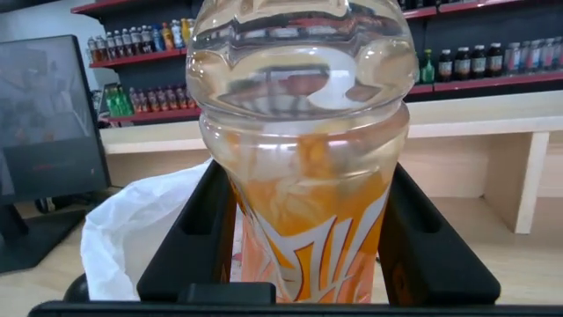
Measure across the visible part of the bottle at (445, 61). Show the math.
True span ≈ 18.2 cm
Opposite edges: (445, 82), (446, 49)
Span in the image = sqrt((446 - 445)^2 + (82 - 49)^2) = 33 px
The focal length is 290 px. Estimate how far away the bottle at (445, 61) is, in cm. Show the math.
Distance from the camera = focal length * true span / span in the image = 290 * 18.2 / 33 = 159.9 cm
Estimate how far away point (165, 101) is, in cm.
191.3
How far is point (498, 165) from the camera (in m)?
0.46
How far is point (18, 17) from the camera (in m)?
3.64
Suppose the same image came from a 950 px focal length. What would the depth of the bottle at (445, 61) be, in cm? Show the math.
Distance from the camera = focal length * true span / span in the image = 950 * 18.2 / 33 = 523.9 cm
